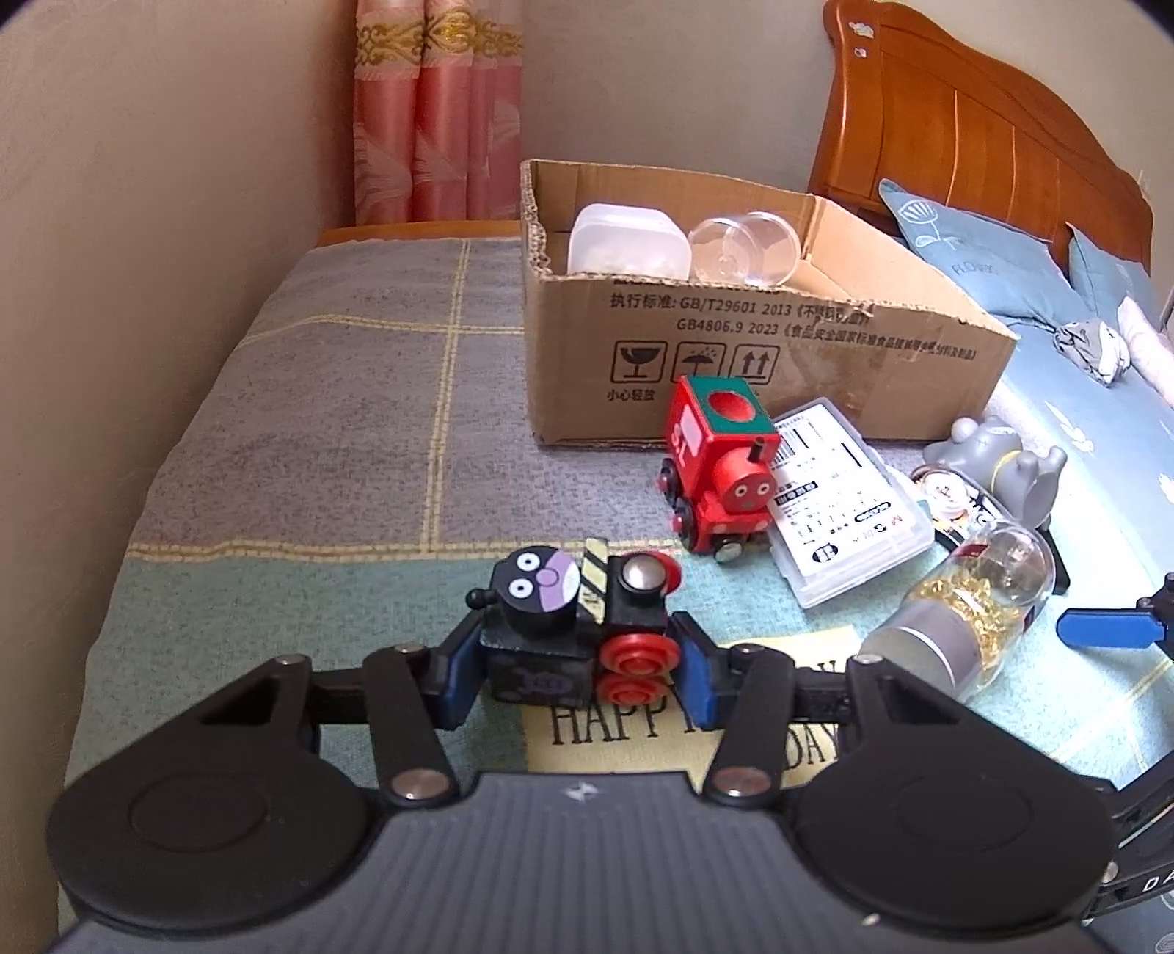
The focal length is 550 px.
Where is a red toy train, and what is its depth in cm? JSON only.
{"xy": [715, 481], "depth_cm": 17.6}
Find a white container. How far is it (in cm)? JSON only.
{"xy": [613, 240], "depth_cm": 26.2}
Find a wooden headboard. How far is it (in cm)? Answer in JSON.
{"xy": [923, 111], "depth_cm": 86.2}
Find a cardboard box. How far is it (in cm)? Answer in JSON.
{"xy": [870, 329], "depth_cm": 20.0}
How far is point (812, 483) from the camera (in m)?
0.19
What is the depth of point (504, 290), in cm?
32.9
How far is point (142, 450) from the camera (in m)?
0.20
